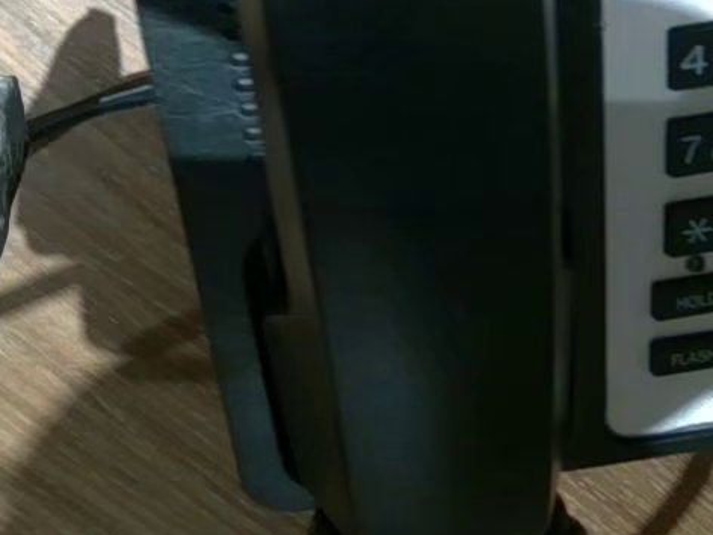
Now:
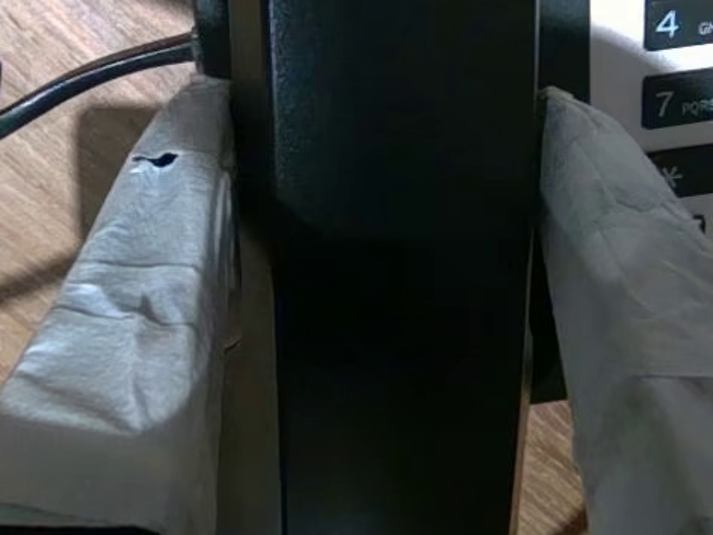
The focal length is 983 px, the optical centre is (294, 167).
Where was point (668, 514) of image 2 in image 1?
on the gripper
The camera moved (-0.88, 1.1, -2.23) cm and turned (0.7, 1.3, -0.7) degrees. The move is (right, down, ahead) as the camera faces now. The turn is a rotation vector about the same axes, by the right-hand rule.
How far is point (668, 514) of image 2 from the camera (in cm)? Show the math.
In image 1: it moves with the camera, so can't triangulate
Depth by eye: about 8.3 cm
